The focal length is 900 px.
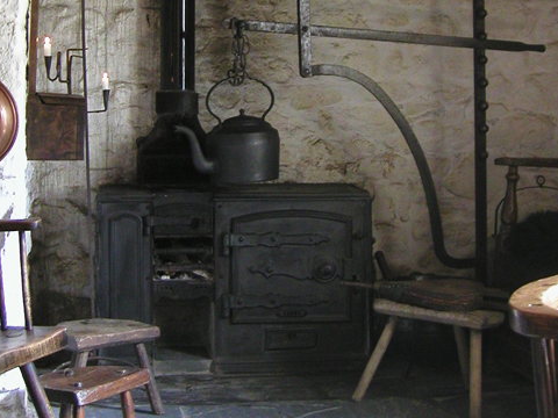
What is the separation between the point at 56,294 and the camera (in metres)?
3.83

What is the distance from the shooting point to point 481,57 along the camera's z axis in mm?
3598

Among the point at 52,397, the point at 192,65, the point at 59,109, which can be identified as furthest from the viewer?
the point at 192,65

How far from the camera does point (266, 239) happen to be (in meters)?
3.51

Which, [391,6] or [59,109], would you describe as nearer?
[59,109]

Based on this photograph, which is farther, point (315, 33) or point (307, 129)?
point (307, 129)

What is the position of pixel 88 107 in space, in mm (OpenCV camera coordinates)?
(-798, -427, 3768)

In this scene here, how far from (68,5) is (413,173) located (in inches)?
65.5

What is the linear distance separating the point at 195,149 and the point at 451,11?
1345mm

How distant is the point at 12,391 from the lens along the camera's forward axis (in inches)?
102

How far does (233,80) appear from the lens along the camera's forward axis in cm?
382

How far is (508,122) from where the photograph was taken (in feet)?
13.4

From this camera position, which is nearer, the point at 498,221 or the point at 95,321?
the point at 95,321

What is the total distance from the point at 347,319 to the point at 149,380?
1.02 m

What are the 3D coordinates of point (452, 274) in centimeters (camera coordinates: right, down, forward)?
(78, 30, 411)

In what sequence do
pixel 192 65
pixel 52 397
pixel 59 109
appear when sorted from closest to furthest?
pixel 52 397, pixel 59 109, pixel 192 65

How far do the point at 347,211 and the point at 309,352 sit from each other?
1.90 ft

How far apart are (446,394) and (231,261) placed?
0.96 metres

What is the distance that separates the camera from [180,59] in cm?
366

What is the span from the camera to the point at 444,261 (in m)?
3.97

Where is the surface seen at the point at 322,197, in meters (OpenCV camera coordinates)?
(0.17, -0.04, 3.53)

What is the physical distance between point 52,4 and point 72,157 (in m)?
0.98

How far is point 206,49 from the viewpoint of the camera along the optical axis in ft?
12.6
